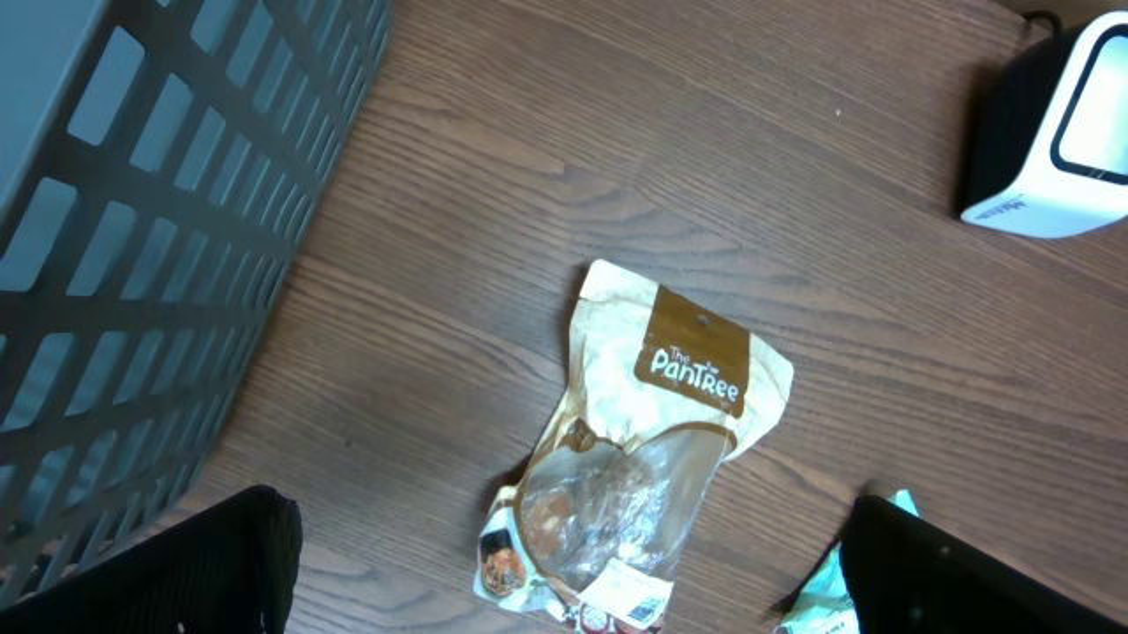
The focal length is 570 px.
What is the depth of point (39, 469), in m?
0.17
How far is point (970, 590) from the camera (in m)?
0.07
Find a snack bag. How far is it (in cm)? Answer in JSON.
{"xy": [679, 381], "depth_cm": 33.1}
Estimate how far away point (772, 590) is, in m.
0.39
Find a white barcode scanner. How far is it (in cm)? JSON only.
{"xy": [1047, 169], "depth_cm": 35.3}
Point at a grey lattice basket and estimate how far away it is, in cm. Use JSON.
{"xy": [182, 99], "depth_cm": 16.3}
